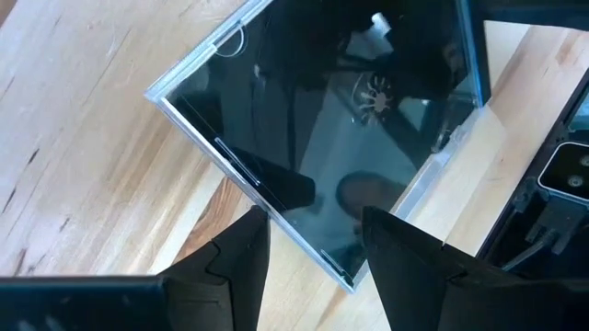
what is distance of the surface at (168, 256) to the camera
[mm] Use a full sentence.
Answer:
The surface at (168, 256) sits 138 mm from the camera.
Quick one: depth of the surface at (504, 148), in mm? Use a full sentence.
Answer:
Looking through the camera, the surface at (504, 148) is about 248 mm away.
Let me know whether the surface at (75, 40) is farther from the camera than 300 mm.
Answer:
No
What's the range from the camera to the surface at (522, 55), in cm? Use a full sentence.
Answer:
In this image, the depth of the surface at (522, 55) is roughly 22.8 cm.
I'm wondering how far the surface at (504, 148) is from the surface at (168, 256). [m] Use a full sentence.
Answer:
The surface at (504, 148) lies at a distance from the surface at (168, 256) of about 0.265 m.
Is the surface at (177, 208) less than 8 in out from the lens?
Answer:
Yes
